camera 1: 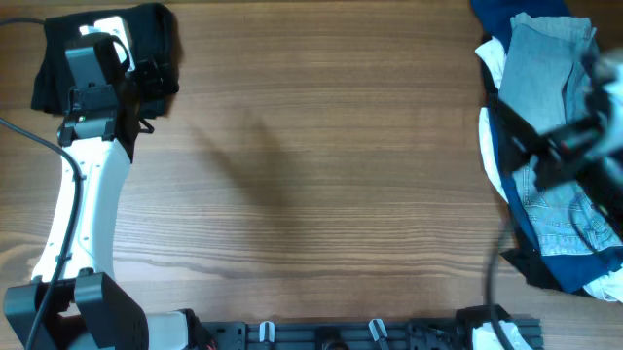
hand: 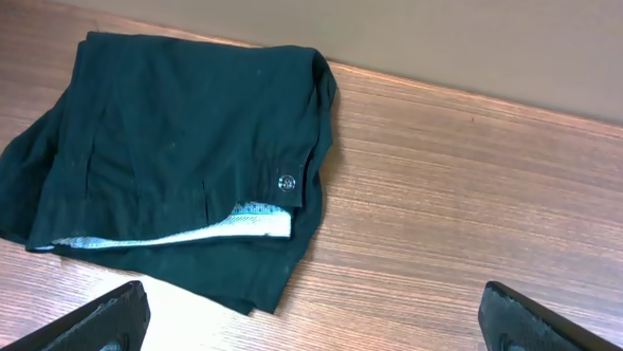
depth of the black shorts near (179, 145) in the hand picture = 0.33 m
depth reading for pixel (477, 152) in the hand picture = 0.38 m
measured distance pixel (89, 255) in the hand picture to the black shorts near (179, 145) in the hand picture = 0.12 m
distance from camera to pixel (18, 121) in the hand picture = 0.37 m
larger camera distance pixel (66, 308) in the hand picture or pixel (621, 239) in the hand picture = pixel (621, 239) in the hand picture
